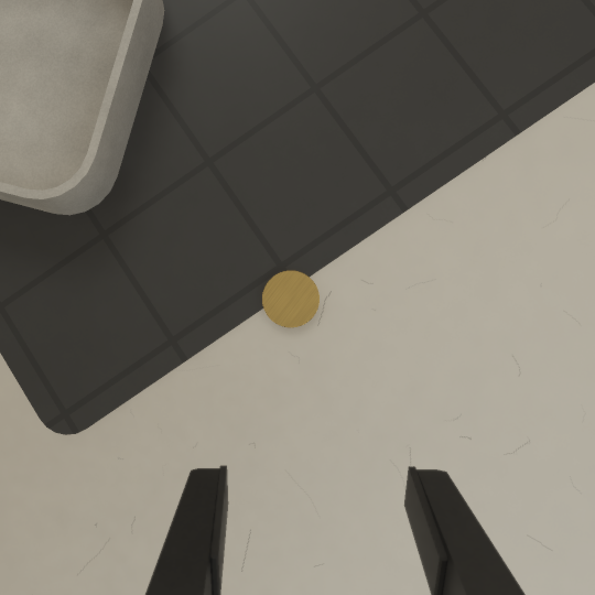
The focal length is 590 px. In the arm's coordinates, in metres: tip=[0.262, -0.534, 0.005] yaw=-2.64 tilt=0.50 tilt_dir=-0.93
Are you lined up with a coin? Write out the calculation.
Coin: pixel (290, 299)
Going straight down, the gripper lands at: (315, 429)
Error right in the image ≈ -0.009 m
Error up in the image ≈ 0.046 m
Image right, in the arm's axes = (cos(yaw), sin(yaw)) = (cos(-2.64), sin(-2.64)) = (-0.877, -0.481)
Image up, in the arm's axes = (-sin(yaw), cos(yaw)) = (0.481, -0.877)
Move = error right · image right + error up · image up = -0.009 · (-0.877, -0.481) + 0.046 · (0.481, -0.877) = (0.030, -0.036) m
Target = tip + move = (0.262, -0.534) + (0.030, -0.036) = (0.292, -0.570) m
Length of the move = √(0.030² + (-0.036)²) = 0.047 m
Lined up (within 0.02 m)? 0.047 ≥ 0.02, so no
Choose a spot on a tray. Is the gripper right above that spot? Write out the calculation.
Tray: pixel (4, 93)
Going straight down, the gripper lands at: (315, 429)
Error right in the image ≈ -0.119 m
Error up in the image ≈ 0.128 m
Image right, in the arm's axes = (cos(yaw), sin(yaw)) = (cos(-2.64), sin(-2.64)) = (-0.877, -0.481)
Image up, in the arm's axes = (-sin(yaw), cos(yaw)) = (0.481, -0.877)
Move = error right · image right + error up · image up = -0.119 · (-0.877, -0.481) + 0.128 · (0.481, -0.877) = (0.166, -0.055) m
Target = tip + move = (0.262, -0.534) + (0.166, -0.055) = (0.428, -0.589) m
Length of the move = √(0.166² + (-0.055)²) = 0.175 m
Lined up (within 0.02 m)? 0.175 ≥ 0.02, so no
